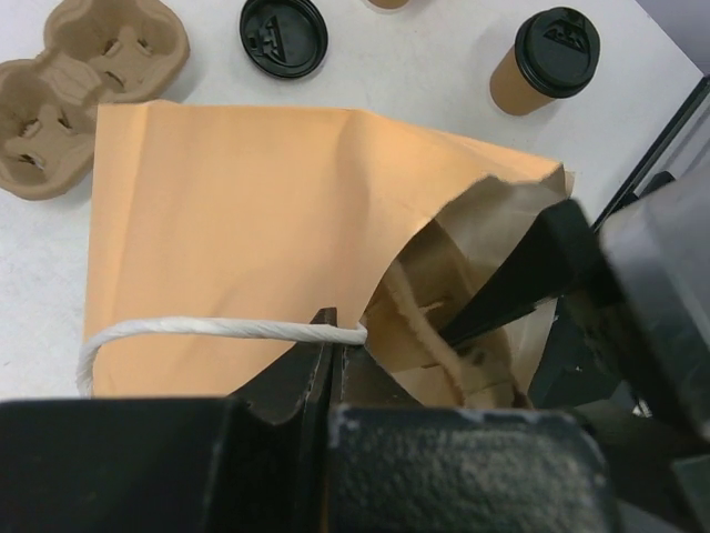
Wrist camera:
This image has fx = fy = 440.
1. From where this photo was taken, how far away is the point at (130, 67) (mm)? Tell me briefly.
About 423 mm.
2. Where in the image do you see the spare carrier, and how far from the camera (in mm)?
(77, 57), 392 mm
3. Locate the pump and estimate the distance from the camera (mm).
I can't tell, because I don't see any pump.
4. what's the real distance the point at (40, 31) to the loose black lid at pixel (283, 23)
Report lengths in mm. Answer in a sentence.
My estimate is 236 mm.
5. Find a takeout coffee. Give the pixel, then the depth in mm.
(543, 66), 422 mm
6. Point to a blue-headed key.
I don't see any blue-headed key in this image.
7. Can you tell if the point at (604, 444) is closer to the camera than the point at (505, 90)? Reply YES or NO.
YES
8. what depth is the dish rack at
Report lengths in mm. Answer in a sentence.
I can't answer that: there isn't a dish rack in the photo.
